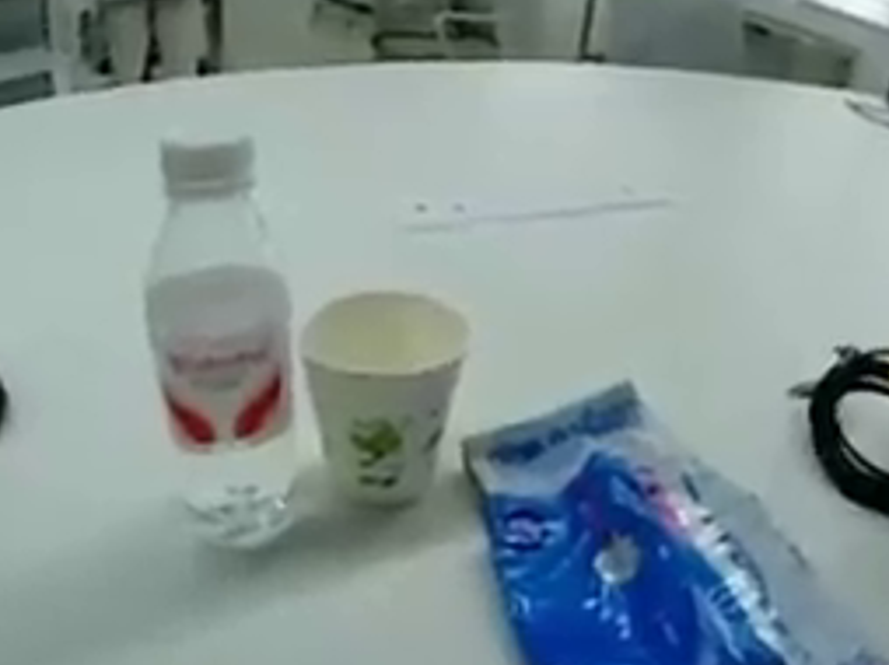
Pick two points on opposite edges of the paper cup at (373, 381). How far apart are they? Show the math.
Real span ≈ 9.5 cm
Edge pixels: (345, 490), (398, 290)
Apparent span = √((398 - 345)² + (490 - 290)²) = 207 px
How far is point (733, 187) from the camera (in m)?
0.819
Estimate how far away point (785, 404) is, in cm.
46.4
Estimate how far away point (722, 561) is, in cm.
32.3
